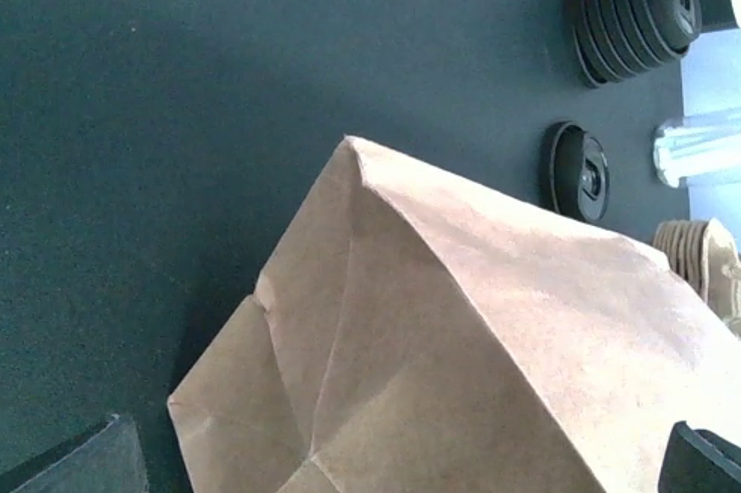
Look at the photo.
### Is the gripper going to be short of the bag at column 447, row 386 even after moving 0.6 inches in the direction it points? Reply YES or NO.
YES.

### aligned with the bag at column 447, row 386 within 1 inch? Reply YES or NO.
YES.

